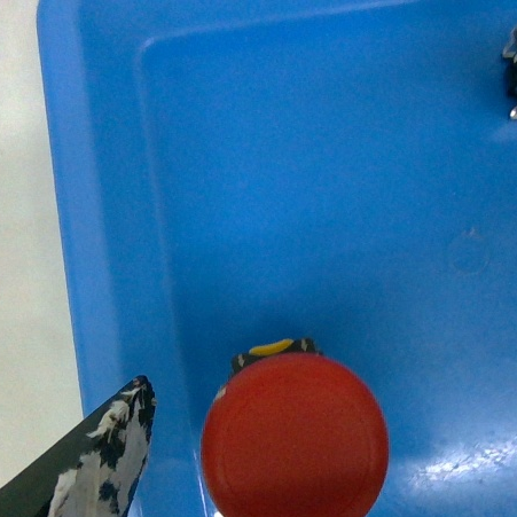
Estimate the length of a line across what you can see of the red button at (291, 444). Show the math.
Real size ≈ 3.9 cm
Edges: (211, 407), (382, 487)
Apparent size = √((382 − 211)² + (487 − 407)²) = 189 px
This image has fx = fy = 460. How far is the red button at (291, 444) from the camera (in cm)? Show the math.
Distance = focal length × real size / apparent size = 460 × 3.9 / 189 = 9.5 cm
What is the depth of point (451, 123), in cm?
18.5
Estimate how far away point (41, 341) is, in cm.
17.3
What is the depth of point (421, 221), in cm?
18.0
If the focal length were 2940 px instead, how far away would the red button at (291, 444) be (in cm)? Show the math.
Distance = focal length × real size / apparent size = 2940 × 3.9 / 189 = 60.7 cm
